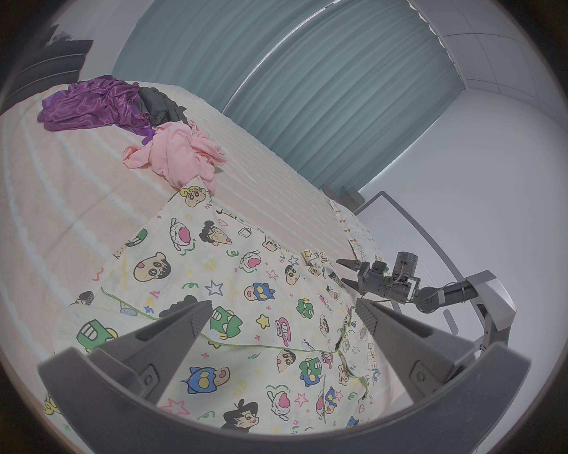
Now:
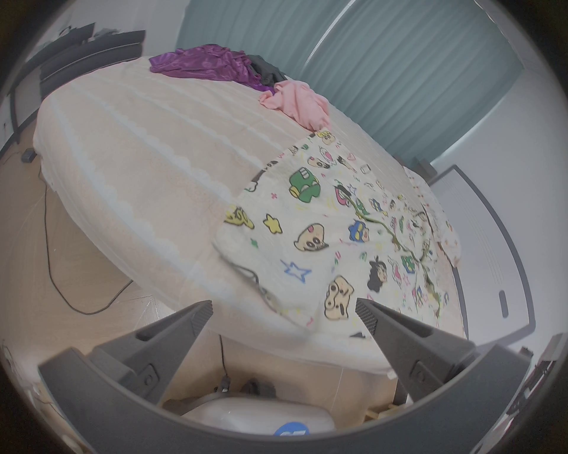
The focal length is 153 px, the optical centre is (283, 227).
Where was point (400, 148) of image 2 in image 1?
[328, 179]
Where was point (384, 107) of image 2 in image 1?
[311, 139]
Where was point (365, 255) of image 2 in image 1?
[217, 405]
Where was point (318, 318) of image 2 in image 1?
out of view
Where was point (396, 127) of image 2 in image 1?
[323, 159]
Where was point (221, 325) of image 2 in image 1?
out of view
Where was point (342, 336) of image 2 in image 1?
out of view
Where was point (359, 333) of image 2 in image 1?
out of view
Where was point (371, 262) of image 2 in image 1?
[229, 408]
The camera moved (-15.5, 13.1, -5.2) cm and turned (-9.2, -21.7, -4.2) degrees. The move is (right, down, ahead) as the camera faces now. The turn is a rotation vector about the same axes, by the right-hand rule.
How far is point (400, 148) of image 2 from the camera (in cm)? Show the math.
Match in image 1: (328, 179)
Lens distortion: too large to triangulate
Estimated depth ≈ 130.8 cm
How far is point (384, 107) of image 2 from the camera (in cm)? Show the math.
Match in image 1: (311, 139)
Lens distortion: too large to triangulate
Estimated depth ≈ 105.5 cm
